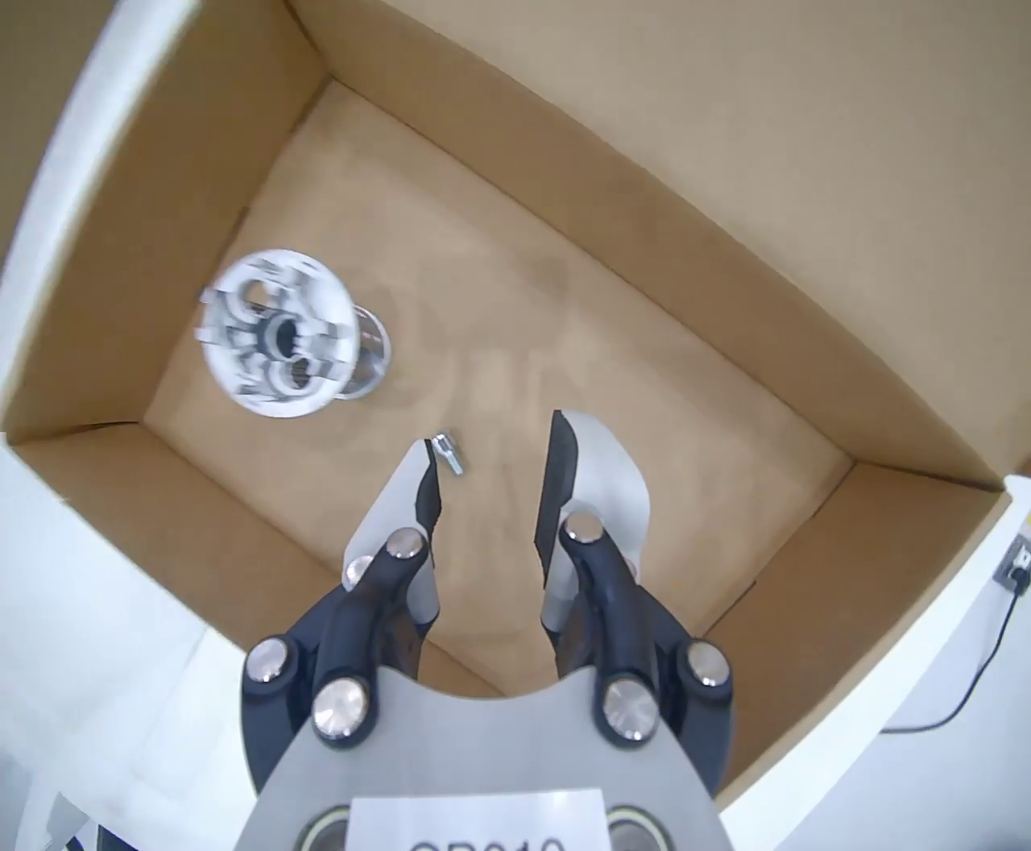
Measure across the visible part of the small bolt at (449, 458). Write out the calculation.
True size ≈ 2.1 cm
Opposite edges: (440, 434), (455, 474)
Size in the image = √((455 - 440)² + (474 - 434)²) = 43 px
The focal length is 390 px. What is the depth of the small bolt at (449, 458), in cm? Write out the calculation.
Depth = focal length × true size / size in the image = 390 × 2.1 / 43 = 19.0 cm
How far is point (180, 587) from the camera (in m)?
0.15
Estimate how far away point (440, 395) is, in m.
0.19
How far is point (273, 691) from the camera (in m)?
0.06
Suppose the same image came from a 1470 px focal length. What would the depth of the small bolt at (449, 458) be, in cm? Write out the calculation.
Depth = focal length × true size / size in the image = 1470 × 2.1 / 43 = 71.8 cm
